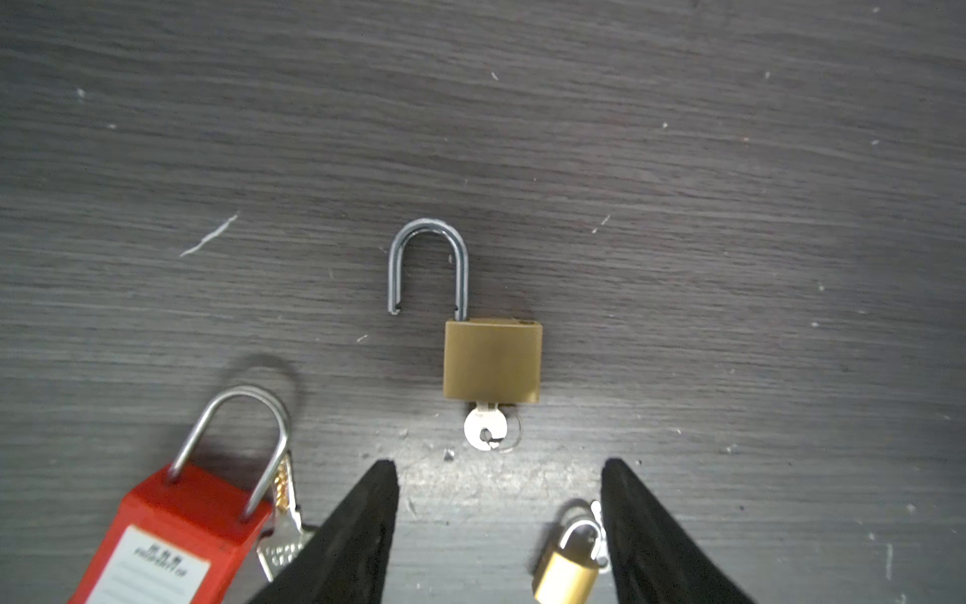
The forward offset of the larger brass padlock at (491, 361) from the gripper's fingertips along the gripper's axis is 3 centimetres.
